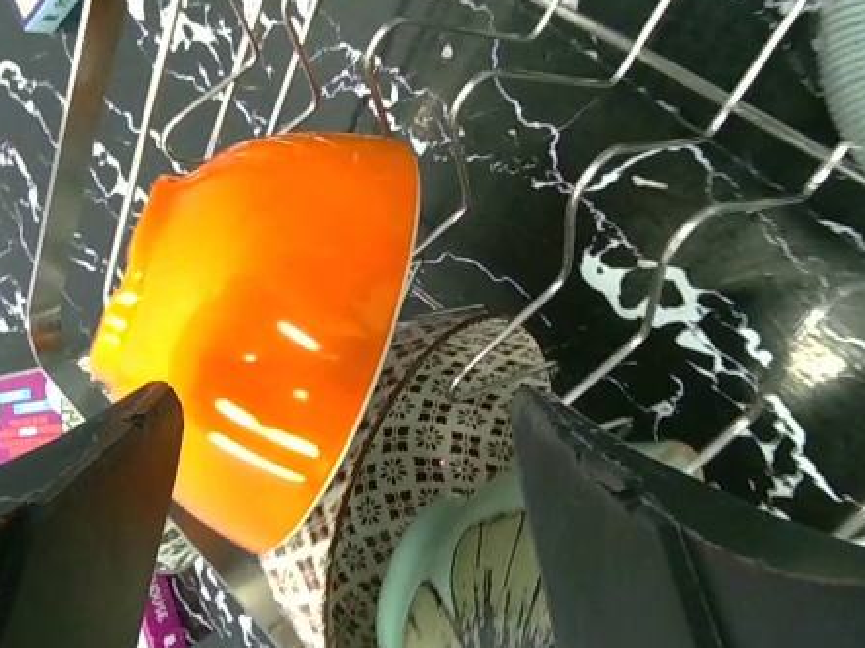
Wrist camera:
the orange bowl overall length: 93 millimetres.
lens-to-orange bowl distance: 159 millimetres.
